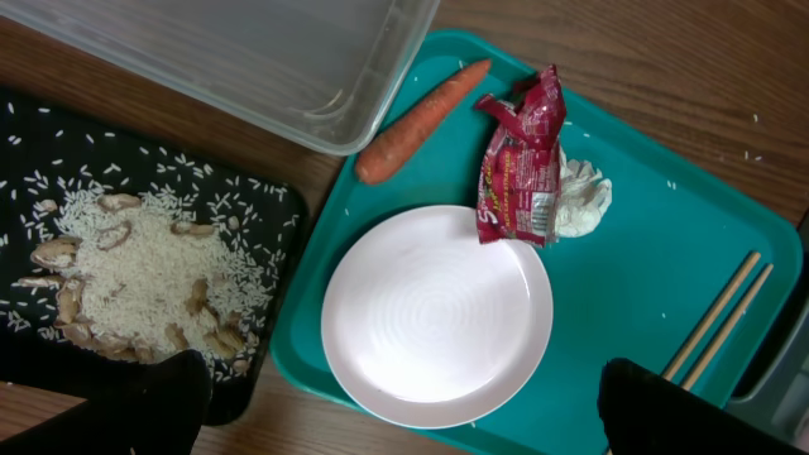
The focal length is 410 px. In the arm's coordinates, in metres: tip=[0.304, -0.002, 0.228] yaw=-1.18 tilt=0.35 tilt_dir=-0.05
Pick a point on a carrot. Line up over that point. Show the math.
Carrot: pixel (395, 145)
Going straight down, the gripper lands at: (357, 228)
Gap right in the picture ≈ 0.025 m
Gap up in the picture ≈ 0.063 m
Picture right, in the arm's axes = (cos(yaw), sin(yaw)) = (cos(-1.18), sin(-1.18)) = (0.381, -0.925)
Picture up, in the arm's axes = (-sin(yaw), cos(yaw)) = (0.925, 0.381)
Move = gap right × picture right + gap up × picture up = 0.025 × (0.381, -0.925) + 0.063 × (0.925, 0.381) = (0.068, 0.001) m
Target = tip + move = (0.304, -0.002) + (0.068, 0.001) = (0.372, -0.001) m
Length of the move = √(0.068² + 0.001²) = 0.068 m
Lined up to begin with (within 0.02 m)? 0.068 ≥ 0.02, so no
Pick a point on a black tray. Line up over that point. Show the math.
Black tray: pixel (43, 364)
Going straight down, the gripper lands at: (357, 228)
Gap right in the picture ≈ -0.231 m
Gap up in the picture ≈ -0.099 m
Picture right, in the arm's axes = (cos(yaw), sin(yaw)) = (cos(-1.18), sin(-1.18)) = (0.381, -0.925)
Picture up, in the arm's axes = (-sin(yaw), cos(yaw)) = (0.925, 0.381)
Move = gap right × picture right + gap up × picture up = -0.231 × (0.381, -0.925) + (-0.099) × (0.925, 0.381) = (-0.180, 0.176) m
Target = tip + move = (0.304, -0.002) + (-0.180, 0.176) = (0.124, 0.174) m
Length of the move = √((-0.180)² + 0.176²) = 0.252 m
Lined up to begin with (within 0.02 m)? 0.252 ≥ 0.02, so no
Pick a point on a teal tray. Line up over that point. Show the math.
Teal tray: pixel (641, 273)
Going straight down, the gripper lands at: (357, 228)
Gap right in the picture ≈ 0.255 m
Gap up in the picture ≈ -0.042 m
Picture right, in the arm's axes = (cos(yaw), sin(yaw)) = (cos(-1.18), sin(-1.18)) = (0.381, -0.925)
Picture up, in the arm's axes = (-sin(yaw), cos(yaw)) = (0.925, 0.381)
Move = gap right × picture right + gap up × picture up = 0.255 × (0.381, -0.925) + (-0.042) × (0.925, 0.381) = (0.058, -0.252) m
Target = tip + move = (0.304, -0.002) + (0.058, -0.252) = (0.362, -0.254) m
Length of the move = √(0.058² + (-0.252)²) = 0.259 m
Lined up to begin with (within 0.02 m)? 0.259 ≥ 0.02, so no
